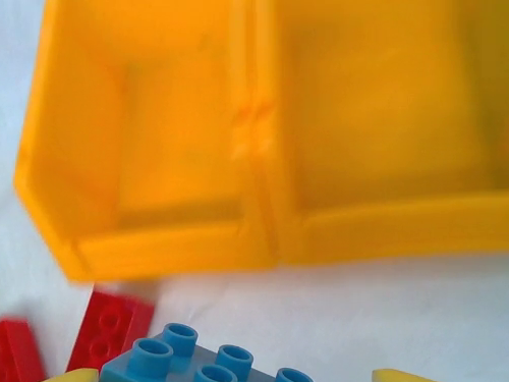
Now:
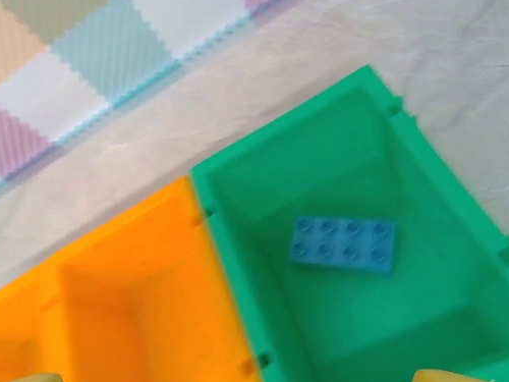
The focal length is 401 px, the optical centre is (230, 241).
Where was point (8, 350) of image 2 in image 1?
[117, 55]
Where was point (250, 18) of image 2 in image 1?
out of view
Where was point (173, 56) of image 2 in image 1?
out of view
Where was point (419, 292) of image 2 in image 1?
out of view
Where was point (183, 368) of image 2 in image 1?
[352, 126]
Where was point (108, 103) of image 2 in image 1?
out of view
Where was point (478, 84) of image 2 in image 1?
out of view
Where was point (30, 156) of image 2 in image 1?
out of view
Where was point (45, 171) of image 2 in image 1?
out of view
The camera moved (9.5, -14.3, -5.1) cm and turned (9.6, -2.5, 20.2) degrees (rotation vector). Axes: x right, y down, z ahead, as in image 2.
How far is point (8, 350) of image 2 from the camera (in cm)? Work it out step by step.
In image 1: (117, 55)
Lens distortion: small
Without the rotation = (117, 55) rotated by (-9.6, 2.5, -20.2) degrees = (99, 175)
Disparity in y = 175 − 350 = -175 px
Pixels from centre = 175 − 241 = -66 px
Depth = (focal length × move down − pixels from centre × move ahead) / disparity = (401 × (-14.3) − (-66) × (-5.1)) / (-175) = (-5734.3 − 336.6) / (-175) = -6070.9 / (-175) = 34.7 cm
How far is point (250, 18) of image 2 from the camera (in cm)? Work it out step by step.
In image 1: out of view, so can't triangulate
Depth ≈ 39.2 cm
